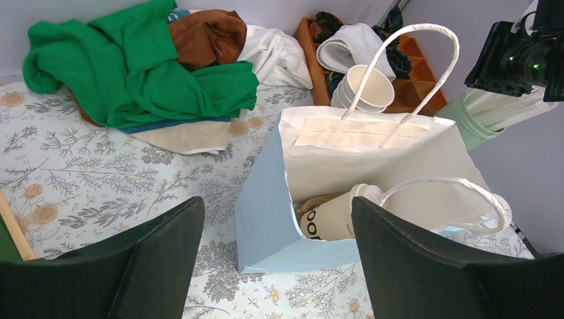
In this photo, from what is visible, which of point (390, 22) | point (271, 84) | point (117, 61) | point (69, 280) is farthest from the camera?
point (390, 22)

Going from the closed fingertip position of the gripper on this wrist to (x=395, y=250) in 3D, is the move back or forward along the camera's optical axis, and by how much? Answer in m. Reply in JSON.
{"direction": "back", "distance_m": 0.056}

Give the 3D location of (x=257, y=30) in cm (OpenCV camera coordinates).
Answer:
(-5.6, -28.5, 61.7)

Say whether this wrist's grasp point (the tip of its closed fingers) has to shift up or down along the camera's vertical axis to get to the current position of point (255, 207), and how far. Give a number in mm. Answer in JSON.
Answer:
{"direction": "down", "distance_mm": 32}

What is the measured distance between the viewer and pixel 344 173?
40.8 centimetres

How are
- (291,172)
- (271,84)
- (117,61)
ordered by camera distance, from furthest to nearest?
(271,84)
(117,61)
(291,172)

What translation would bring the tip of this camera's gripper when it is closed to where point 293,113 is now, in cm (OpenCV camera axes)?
(1.2, -6.3, 11.3)

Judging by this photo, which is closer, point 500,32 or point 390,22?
point 500,32

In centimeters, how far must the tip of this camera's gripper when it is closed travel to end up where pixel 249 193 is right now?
20.7

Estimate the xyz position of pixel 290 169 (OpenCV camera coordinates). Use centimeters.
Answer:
(1.0, 0.8, 36.5)

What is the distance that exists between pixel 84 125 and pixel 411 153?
0.498 m

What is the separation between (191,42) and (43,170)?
288 mm

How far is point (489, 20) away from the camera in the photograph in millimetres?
642

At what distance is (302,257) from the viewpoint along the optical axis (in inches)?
11.84

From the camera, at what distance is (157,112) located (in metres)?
0.433

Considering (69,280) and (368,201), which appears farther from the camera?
(368,201)

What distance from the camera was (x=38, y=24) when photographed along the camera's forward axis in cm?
40.2

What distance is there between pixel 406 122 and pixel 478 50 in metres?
0.544

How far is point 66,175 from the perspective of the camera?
0.419 metres

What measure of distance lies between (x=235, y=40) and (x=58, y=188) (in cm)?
36.5

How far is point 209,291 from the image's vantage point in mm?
410

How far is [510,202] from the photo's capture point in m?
0.715

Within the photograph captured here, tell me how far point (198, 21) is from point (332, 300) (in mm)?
498

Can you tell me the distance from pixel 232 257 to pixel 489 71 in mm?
490

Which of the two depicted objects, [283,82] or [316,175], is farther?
[283,82]

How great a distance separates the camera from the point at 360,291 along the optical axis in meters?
0.478

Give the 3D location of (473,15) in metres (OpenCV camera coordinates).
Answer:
(0.446, -0.346, 0.664)
